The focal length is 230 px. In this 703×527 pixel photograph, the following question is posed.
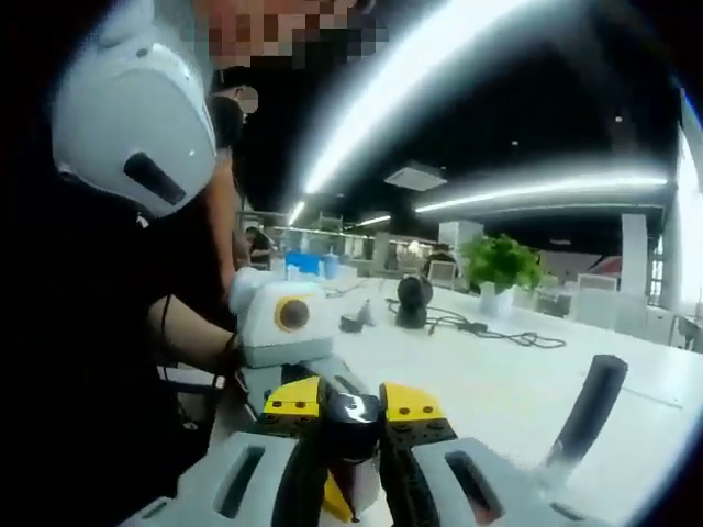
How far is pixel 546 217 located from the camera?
11.440 ft

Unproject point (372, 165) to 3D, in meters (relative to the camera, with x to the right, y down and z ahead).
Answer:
(0.198, -1.801, 3.689)

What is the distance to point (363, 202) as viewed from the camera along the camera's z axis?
17.757 ft

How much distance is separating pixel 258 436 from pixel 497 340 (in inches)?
23.12

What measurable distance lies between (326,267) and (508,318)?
105.5 centimetres

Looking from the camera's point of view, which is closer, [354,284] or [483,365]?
[483,365]

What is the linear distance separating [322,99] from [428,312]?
2476mm

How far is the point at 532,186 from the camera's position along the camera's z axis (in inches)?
105.50

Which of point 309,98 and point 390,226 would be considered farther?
point 390,226

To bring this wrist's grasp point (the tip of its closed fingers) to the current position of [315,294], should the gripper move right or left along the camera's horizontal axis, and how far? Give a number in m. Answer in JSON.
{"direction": "left", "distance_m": 0.047}

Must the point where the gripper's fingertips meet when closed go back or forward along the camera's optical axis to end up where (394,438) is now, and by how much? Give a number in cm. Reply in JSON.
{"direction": "back", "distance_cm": 6.9}

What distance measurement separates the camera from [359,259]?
5491mm

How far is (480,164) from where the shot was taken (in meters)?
2.884

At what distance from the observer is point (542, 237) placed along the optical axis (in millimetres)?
3606

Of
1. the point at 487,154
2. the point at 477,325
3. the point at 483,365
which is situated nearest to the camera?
the point at 483,365

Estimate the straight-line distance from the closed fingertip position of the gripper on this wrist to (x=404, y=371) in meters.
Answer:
0.247

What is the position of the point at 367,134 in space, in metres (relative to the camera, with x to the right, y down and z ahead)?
(0.083, -1.855, 2.784)

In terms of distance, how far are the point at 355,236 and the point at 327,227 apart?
0.682 metres

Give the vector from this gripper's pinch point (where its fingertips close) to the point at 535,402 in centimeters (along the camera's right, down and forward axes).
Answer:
(23.4, 13.1, 9.1)

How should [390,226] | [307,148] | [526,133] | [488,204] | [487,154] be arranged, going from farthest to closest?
1. [390,226]
2. [488,204]
3. [307,148]
4. [487,154]
5. [526,133]

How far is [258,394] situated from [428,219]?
5150 mm

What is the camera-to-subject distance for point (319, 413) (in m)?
0.073

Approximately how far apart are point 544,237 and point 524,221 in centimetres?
55.0

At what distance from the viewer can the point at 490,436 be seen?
0.574 feet

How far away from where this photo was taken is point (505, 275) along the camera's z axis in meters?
0.704

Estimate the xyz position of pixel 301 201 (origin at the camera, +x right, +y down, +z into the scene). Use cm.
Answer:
(-144.0, -166.8, 531.3)

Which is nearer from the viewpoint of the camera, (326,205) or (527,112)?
(527,112)
